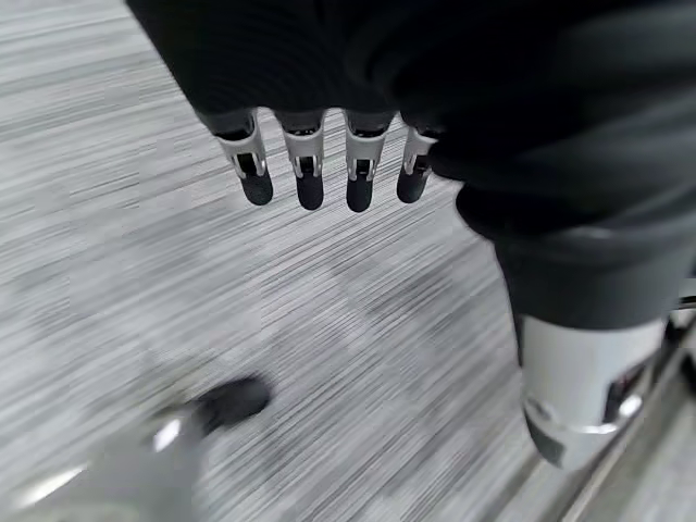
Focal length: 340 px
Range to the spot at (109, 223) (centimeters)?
roughly 58.7cm

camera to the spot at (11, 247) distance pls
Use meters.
roughly 0.531m

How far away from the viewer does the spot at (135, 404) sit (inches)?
roughly 21.1in

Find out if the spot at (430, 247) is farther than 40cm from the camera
yes

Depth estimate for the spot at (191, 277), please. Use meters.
roughly 0.608m

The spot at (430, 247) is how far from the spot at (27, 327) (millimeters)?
roughly 752mm

